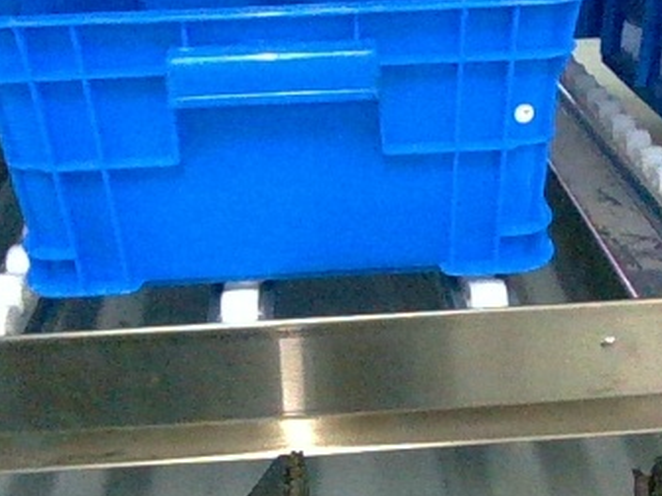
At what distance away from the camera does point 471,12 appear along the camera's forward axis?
390 millimetres

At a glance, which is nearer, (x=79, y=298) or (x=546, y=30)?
(x=546, y=30)

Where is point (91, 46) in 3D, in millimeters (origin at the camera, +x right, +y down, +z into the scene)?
(-117, -98, 391)

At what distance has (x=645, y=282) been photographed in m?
0.436

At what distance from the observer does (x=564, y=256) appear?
1.691 feet

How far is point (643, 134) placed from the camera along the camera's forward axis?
0.677m

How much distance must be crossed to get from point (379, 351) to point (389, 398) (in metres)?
0.033

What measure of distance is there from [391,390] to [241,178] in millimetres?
142

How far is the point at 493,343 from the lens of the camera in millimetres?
418

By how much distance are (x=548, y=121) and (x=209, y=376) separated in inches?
9.03

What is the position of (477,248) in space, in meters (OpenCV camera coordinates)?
(0.086, 0.001, 0.464)

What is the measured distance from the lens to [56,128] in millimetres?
416

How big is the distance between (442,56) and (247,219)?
0.141 metres

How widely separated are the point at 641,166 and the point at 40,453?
49.9cm

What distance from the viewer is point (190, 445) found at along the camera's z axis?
0.446 m

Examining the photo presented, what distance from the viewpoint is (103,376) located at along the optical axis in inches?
16.54

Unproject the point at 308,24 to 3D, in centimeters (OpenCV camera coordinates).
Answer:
(-1.1, -10.8, 38.7)

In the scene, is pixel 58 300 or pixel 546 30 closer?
pixel 546 30

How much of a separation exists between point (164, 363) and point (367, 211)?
13.9 centimetres

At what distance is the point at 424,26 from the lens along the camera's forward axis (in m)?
0.392

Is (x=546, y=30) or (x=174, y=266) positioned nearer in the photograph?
(x=546, y=30)
